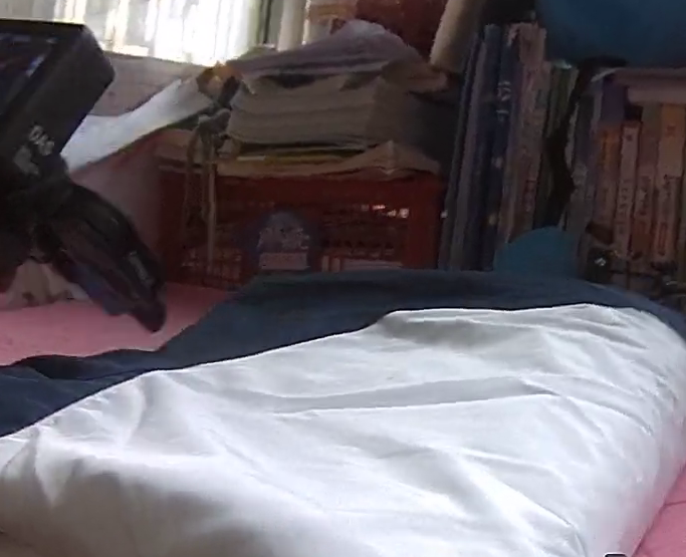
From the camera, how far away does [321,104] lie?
27.92 inches

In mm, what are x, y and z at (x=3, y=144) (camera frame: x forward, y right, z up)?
(276, -137, 56)

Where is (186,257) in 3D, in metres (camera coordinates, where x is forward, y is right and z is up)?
(0.902, -0.190, 0.029)

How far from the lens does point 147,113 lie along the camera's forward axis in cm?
84.1

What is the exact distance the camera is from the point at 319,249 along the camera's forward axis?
2.567 feet

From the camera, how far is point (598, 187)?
65.2 centimetres

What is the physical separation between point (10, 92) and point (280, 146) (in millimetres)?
482

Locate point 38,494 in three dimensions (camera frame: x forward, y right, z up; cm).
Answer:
(14.8, -6.7, -4.2)

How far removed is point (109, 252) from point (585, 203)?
1.435 ft

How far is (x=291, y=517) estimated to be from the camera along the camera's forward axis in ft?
0.396

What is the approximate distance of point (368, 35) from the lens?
69.0cm

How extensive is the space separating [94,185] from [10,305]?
171mm

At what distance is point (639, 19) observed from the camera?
0.619 metres

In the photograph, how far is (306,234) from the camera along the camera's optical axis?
0.791 metres

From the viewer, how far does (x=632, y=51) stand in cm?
63.1
